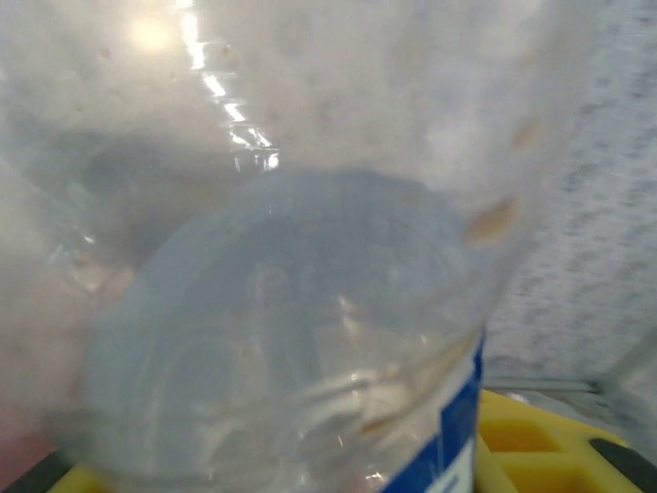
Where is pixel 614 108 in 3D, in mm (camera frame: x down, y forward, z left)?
(-165, 474, -334)

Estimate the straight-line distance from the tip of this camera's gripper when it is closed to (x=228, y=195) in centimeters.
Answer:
33.4

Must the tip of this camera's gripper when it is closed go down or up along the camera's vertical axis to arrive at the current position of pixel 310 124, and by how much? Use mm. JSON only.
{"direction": "up", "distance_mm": 157}

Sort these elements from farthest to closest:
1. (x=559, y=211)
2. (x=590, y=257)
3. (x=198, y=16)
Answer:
(x=590, y=257) → (x=559, y=211) → (x=198, y=16)

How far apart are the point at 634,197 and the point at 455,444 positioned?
664mm

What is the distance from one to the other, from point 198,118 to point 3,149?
0.636 ft

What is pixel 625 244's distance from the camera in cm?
63.3

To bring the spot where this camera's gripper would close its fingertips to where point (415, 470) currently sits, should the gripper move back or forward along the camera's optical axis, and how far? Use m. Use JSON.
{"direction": "back", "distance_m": 0.036}

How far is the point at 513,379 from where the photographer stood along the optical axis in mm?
823

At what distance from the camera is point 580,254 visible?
62.8 cm

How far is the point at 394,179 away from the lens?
0.441 metres

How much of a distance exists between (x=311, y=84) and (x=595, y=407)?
866 mm

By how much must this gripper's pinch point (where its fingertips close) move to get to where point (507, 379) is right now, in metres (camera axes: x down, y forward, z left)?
(0.235, 0.725, -0.355)

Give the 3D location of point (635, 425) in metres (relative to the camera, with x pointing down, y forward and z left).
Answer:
(0.373, 0.834, -0.633)

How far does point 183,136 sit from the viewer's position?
39.1cm

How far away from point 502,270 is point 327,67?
1.310ft

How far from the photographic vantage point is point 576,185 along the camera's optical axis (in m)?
0.539

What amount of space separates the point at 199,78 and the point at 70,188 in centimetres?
17.1

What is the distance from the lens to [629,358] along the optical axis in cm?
84.3

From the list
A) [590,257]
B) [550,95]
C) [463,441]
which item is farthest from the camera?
[590,257]

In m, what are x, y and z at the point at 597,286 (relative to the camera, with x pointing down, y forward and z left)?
(0.067, 0.688, -0.456)

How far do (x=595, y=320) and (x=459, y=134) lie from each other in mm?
538

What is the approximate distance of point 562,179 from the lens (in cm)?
52.9

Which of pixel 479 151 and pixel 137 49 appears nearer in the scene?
pixel 137 49

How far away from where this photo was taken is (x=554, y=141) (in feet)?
1.615

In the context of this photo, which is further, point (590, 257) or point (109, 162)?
point (590, 257)
